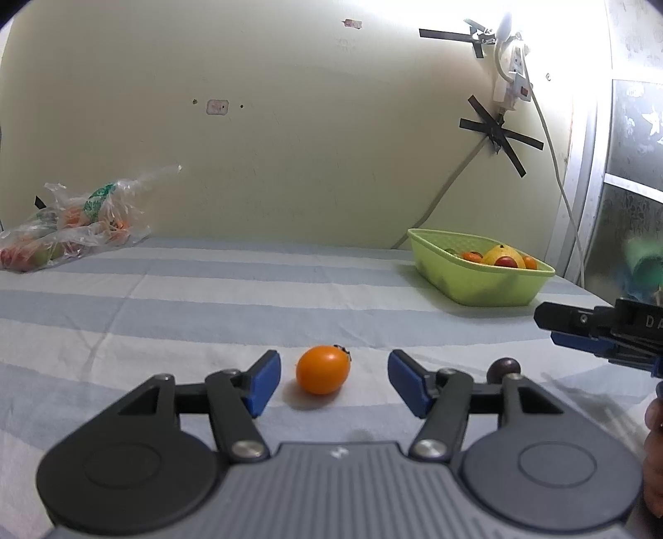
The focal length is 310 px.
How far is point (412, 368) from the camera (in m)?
0.114
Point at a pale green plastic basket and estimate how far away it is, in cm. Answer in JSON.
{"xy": [477, 285], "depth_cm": 31.1}
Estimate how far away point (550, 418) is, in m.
0.061
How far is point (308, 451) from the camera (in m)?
0.060
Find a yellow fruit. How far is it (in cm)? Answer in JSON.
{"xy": [514, 255], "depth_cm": 33.8}
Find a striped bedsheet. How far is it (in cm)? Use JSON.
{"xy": [86, 328], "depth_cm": 19.4}
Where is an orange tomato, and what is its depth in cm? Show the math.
Pixel: (323, 367)
Opposite edges: (296, 370), (349, 370)
Span in pixels = 349 - 296 = 53 px
Physical span ≈ 3.2 cm
Depth = focal length * physical span / span in pixels = 310 * 3.2 / 53 = 18.7 cm
